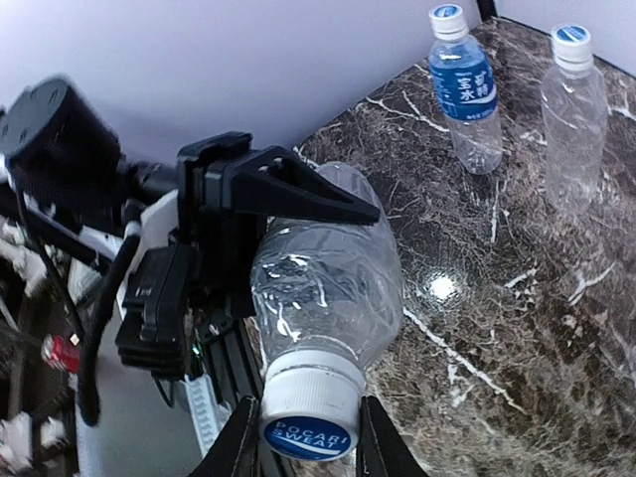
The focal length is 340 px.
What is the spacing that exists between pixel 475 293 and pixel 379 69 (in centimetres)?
47.7

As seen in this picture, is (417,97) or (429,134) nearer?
(429,134)

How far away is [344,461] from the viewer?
0.992ft

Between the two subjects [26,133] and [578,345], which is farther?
[578,345]

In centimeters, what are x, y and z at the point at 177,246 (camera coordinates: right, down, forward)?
(-5.4, 0.3, 13.4)

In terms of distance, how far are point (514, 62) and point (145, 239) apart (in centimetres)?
59.7

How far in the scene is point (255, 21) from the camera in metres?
0.466

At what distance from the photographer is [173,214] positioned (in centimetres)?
16.1

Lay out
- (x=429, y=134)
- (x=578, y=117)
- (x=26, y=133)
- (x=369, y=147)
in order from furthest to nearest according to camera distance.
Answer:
1. (x=369, y=147)
2. (x=429, y=134)
3. (x=578, y=117)
4. (x=26, y=133)

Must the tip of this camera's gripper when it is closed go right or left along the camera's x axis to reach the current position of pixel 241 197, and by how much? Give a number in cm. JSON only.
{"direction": "left", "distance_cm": 3.1}

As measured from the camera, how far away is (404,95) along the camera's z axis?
0.529 m

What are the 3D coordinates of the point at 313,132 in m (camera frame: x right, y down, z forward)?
(0.010, -0.210, 0.647)

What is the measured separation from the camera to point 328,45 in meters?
0.536

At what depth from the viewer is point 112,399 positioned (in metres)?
0.520

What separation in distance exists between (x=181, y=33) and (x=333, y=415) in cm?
54.9

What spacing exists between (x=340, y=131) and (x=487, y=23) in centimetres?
39.8

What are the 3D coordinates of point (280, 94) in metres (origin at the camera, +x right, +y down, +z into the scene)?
(-0.050, -0.258, 0.571)

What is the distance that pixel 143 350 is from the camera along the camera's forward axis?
0.326 feet

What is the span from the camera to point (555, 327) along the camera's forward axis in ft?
0.867

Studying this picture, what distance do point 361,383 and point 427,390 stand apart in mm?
254

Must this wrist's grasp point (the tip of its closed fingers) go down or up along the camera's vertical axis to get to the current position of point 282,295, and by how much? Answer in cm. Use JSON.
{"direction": "up", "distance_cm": 3.1}

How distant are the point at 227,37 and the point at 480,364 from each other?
0.565 m

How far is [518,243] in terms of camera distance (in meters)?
0.324

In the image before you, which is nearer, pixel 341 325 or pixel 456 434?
pixel 341 325

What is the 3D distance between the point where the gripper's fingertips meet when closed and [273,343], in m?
0.029

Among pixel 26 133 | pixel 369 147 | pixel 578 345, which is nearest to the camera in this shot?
pixel 26 133

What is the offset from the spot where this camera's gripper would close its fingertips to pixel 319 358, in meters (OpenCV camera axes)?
(0.003, -0.017, 0.001)
